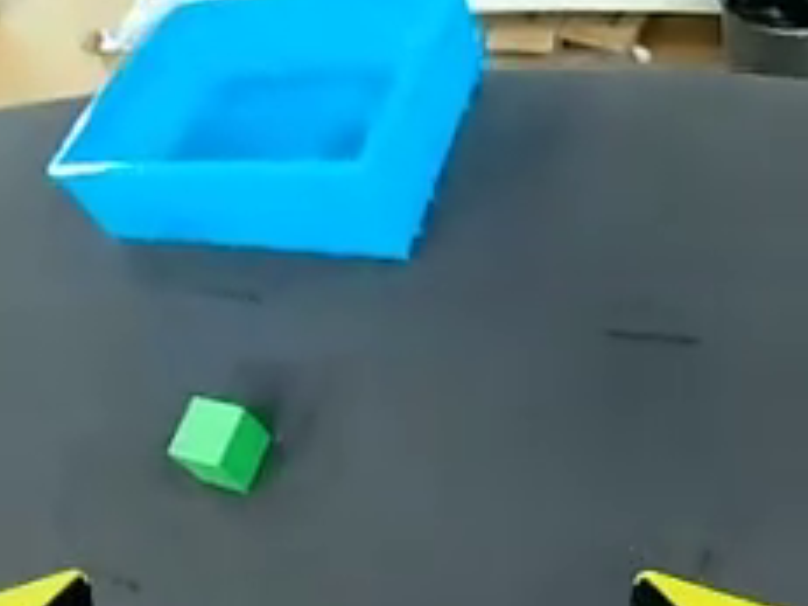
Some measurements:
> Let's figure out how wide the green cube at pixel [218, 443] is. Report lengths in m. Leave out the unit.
0.042
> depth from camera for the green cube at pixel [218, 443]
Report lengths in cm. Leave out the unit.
30.7
